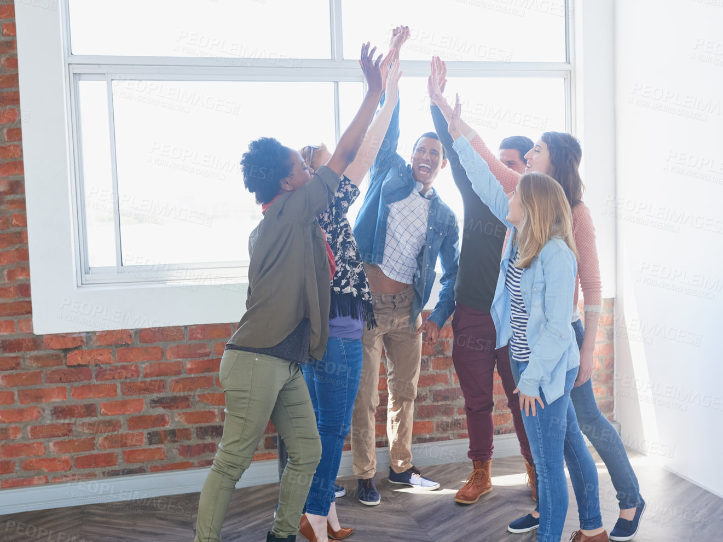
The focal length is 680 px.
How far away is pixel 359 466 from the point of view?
3.02 meters

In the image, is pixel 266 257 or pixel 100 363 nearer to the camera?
pixel 266 257

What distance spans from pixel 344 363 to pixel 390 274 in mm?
667

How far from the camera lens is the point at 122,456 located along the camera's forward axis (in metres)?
3.17

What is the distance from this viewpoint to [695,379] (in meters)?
3.00

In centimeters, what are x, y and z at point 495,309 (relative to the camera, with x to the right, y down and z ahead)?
(46, 13, 230)

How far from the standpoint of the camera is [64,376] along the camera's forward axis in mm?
3111

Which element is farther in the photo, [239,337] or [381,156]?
[381,156]

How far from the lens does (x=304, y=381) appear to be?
2250 mm

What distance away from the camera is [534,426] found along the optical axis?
2.13 meters

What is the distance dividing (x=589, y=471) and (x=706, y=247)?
123 cm

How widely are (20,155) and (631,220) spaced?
294cm

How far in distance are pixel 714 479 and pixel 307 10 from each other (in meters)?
2.91

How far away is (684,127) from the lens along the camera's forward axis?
304 cm

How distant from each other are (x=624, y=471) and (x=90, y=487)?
7.61 ft

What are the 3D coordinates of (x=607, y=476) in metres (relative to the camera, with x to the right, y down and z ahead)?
(1.17, 0.98, 3.15)

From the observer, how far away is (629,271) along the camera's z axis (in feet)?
11.5

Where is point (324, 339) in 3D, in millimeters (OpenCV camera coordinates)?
(-116, 217, 2136)

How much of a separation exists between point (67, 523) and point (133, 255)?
122cm

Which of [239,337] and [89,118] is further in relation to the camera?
[89,118]

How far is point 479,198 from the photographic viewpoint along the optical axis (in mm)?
2686
